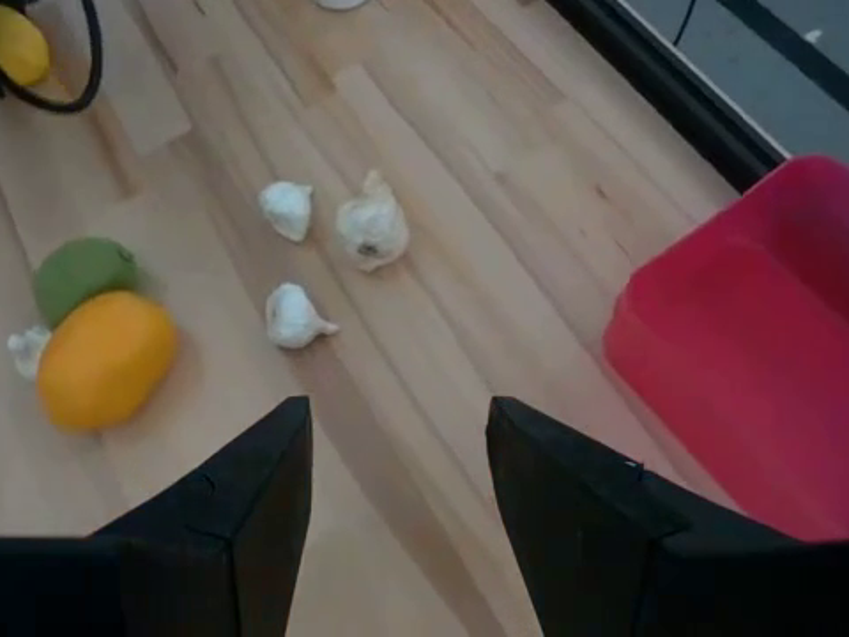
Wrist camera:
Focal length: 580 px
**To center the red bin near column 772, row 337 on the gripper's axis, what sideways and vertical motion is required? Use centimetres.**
21.0 to the right / 5.7 down

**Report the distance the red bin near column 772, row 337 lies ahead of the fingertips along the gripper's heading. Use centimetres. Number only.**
18.3

